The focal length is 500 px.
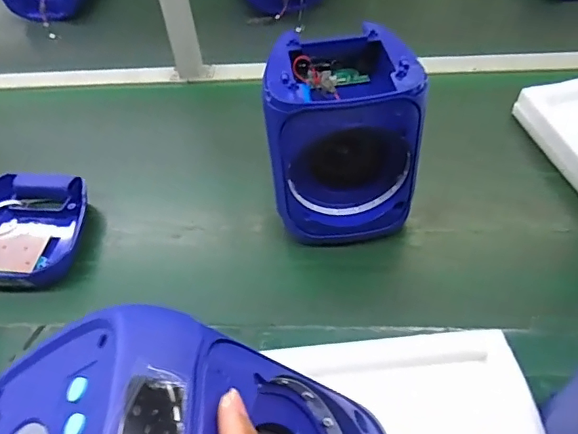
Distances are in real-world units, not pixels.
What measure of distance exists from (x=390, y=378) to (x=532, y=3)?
1.002m

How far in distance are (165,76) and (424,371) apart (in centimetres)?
72.7

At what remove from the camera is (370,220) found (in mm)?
633

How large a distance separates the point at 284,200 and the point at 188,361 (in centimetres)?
38.4

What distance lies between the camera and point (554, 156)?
2.445 feet

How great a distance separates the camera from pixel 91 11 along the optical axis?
1.223 meters

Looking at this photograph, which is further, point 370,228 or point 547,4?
point 547,4

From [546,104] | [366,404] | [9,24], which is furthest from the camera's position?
[9,24]

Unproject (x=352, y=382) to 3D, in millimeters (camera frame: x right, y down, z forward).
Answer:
(63, 165, 498)

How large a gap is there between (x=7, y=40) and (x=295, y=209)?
1.161 m

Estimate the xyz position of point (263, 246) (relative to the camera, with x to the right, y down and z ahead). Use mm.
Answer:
(-34, 38, 654)

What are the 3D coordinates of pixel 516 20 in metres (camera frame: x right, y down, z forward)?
(0.526, -0.453, 1.158)

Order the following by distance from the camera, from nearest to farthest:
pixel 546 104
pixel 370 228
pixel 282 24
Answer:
pixel 370 228
pixel 546 104
pixel 282 24

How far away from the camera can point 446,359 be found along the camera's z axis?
0.501 m

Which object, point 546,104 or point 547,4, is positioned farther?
point 547,4

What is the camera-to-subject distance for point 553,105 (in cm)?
77.1

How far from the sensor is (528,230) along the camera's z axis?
2.136 feet

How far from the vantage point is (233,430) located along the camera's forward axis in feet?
0.723

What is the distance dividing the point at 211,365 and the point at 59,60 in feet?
3.646

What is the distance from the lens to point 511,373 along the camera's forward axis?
1.572 feet

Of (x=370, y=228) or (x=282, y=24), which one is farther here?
(x=282, y=24)

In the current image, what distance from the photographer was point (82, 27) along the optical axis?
1.193 meters

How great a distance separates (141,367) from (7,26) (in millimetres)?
1456
